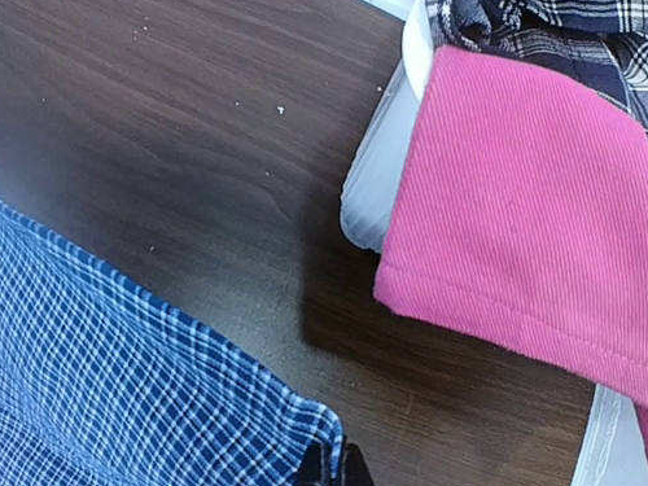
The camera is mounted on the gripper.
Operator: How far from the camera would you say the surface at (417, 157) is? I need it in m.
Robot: Roughly 0.125 m.
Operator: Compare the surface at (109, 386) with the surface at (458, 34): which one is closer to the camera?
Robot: It's the surface at (458, 34).
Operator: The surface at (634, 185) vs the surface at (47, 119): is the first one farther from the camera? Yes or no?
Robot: no
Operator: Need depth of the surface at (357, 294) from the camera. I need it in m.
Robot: Maybe 0.282 m.
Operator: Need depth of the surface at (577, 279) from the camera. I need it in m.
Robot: It's about 0.118 m away.
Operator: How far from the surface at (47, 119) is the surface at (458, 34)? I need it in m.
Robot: They're about 0.282 m apart.
